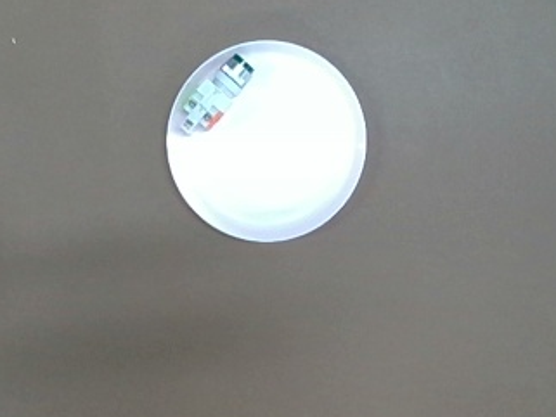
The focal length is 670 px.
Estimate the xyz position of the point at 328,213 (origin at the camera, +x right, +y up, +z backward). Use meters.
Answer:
(0.047, -0.006, -0.636)

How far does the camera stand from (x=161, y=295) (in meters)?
0.66

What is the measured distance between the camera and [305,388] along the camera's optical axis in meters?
0.67

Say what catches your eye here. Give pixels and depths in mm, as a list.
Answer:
- pink plate (272, 156): 636 mm

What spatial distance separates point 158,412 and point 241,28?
1.268 ft

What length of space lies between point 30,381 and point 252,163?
0.32 meters

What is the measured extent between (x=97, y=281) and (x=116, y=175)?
10.6cm

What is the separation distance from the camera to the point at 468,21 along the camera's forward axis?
24.78 inches

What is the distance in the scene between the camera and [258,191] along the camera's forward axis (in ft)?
2.10

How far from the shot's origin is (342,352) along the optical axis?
661 mm

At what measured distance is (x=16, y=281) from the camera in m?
0.65

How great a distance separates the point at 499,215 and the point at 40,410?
1.632 ft

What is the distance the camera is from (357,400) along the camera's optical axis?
26.24 inches

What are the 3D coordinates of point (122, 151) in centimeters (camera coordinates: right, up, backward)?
(-15.0, 5.4, -64.2)

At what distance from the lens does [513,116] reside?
638 millimetres
